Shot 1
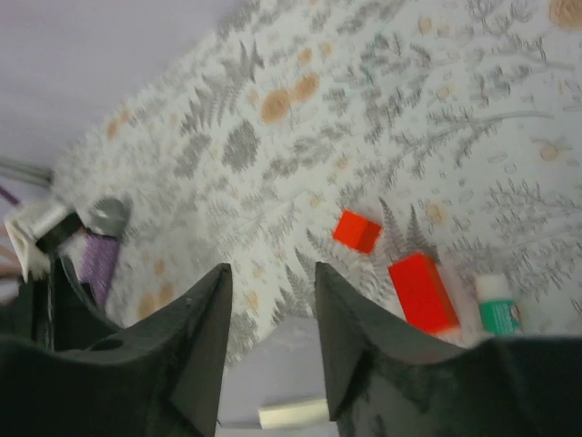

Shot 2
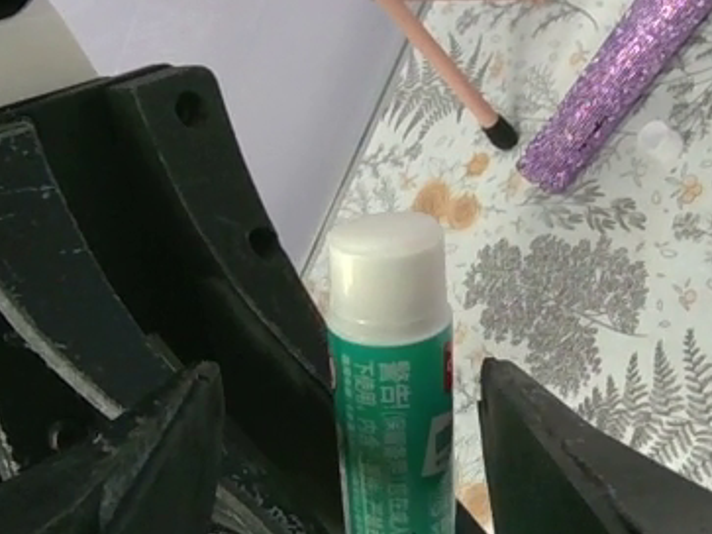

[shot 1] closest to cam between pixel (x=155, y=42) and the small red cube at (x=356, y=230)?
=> the small red cube at (x=356, y=230)
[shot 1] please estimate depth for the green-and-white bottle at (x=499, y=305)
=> About 9.0 inches.
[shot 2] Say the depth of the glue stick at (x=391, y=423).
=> Approximately 5.2 inches.
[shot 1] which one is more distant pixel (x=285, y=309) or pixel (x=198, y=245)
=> Farther: pixel (x=198, y=245)
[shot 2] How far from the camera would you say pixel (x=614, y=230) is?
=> Looks like 21.3 inches.
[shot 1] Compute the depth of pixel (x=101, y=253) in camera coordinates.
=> I'd say 20.5 inches.
